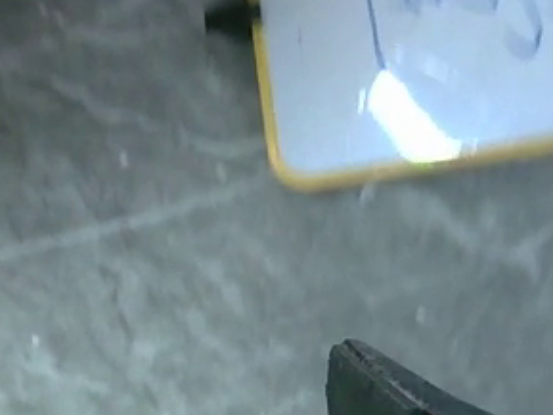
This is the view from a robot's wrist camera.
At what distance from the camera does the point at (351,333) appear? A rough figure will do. 17 inches.
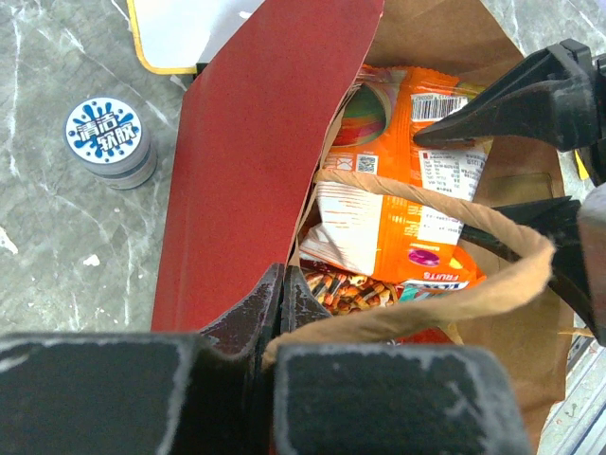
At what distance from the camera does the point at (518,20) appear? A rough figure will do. 21 inches.
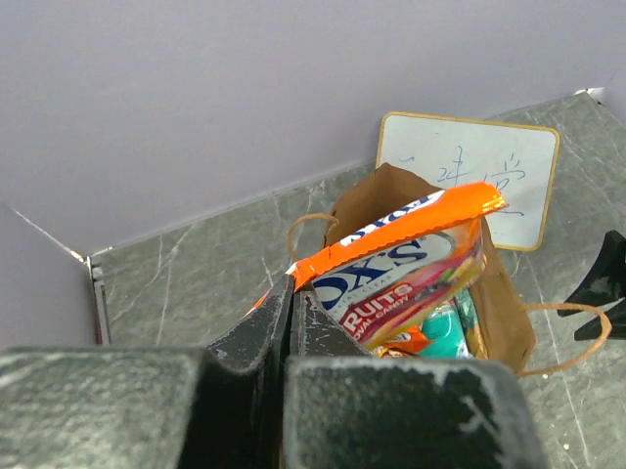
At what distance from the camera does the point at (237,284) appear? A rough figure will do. 26 inches.
